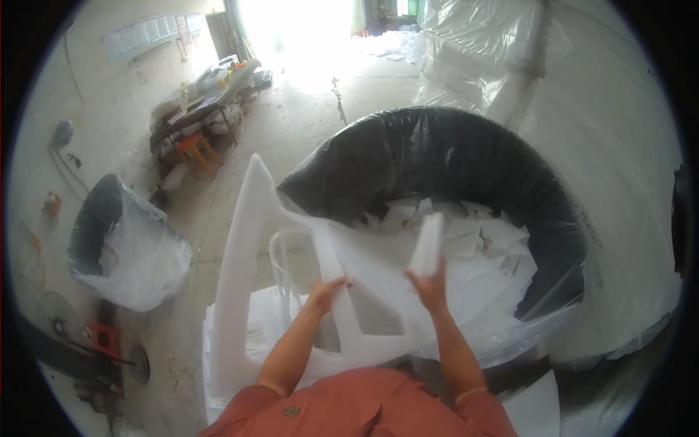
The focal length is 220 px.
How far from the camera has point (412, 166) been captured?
1007 millimetres

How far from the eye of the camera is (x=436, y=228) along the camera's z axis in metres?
0.487

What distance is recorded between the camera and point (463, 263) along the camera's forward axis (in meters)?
0.779

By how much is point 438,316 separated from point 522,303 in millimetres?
656

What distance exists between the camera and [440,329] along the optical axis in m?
0.405

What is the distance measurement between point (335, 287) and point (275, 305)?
607 mm

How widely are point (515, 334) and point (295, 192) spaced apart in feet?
2.942

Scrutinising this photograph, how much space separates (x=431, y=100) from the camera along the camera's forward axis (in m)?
1.702

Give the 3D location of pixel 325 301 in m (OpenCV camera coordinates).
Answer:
(-0.052, 0.201, 0.529)

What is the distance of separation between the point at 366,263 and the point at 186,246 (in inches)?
73.87

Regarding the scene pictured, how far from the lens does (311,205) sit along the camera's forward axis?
0.856 metres

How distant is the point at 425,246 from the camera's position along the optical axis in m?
0.491

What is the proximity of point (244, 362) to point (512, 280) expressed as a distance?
0.975 m

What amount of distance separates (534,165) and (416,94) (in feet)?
5.095

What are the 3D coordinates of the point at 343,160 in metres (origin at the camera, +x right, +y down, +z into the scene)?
(-0.010, -0.229, 0.846)

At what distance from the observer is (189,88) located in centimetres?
240.2

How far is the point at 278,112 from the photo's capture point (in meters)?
3.033

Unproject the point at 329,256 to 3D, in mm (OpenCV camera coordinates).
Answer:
(-48, 104, 635)
